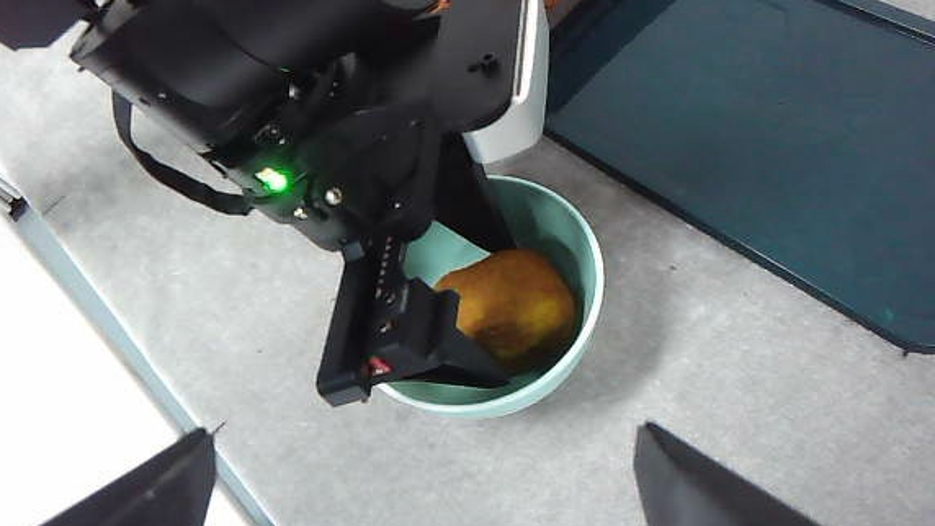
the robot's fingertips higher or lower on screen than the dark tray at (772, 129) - Lower.
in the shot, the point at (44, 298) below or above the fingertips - Above.
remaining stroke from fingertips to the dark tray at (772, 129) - 10.9 inches.
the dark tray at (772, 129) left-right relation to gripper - Right.
